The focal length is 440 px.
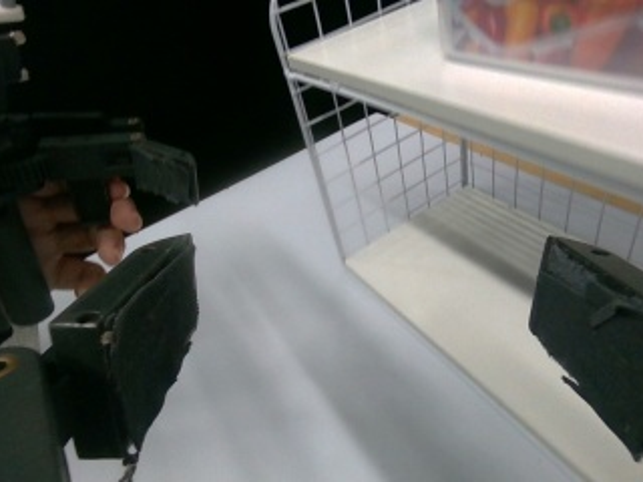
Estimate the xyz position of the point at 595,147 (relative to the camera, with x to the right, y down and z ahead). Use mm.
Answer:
(86, -29, 136)

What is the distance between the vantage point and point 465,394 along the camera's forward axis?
0.950ft

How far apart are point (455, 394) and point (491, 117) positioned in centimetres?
19.8

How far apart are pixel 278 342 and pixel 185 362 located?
0.080 m

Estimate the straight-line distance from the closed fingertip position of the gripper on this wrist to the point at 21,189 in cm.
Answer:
18.2

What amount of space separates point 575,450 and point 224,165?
1.674ft

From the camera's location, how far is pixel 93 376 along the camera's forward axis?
63mm

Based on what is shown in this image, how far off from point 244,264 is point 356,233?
11.8 centimetres

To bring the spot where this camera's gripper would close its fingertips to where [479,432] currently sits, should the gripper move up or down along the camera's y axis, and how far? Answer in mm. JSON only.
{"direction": "down", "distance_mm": 112}

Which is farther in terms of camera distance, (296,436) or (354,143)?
(354,143)

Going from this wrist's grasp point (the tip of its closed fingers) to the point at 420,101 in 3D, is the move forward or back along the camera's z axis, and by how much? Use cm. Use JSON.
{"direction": "forward", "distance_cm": 8.0}

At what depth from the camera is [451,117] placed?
0.598 ft

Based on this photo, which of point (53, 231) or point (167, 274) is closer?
point (167, 274)

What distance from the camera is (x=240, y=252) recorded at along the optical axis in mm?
462

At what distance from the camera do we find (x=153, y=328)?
0.075 m

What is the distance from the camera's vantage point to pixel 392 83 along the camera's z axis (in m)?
0.205

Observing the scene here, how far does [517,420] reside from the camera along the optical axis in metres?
0.264

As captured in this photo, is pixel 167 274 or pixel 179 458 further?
pixel 179 458

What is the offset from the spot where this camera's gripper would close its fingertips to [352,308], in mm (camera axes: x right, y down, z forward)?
(18, 50, 256)

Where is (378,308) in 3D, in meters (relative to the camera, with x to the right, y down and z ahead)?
(0.047, 0.056, 0.362)

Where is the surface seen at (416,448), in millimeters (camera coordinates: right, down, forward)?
(59, 129, 270)

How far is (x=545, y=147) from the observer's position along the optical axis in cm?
15.0

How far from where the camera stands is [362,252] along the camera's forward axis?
40.1 cm

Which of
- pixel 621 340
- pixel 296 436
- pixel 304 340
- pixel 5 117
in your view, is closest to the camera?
pixel 621 340

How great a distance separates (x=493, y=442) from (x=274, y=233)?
11.50 inches

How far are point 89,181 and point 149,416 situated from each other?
0.189m

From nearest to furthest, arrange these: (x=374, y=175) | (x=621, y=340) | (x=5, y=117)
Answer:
(x=621, y=340), (x=5, y=117), (x=374, y=175)
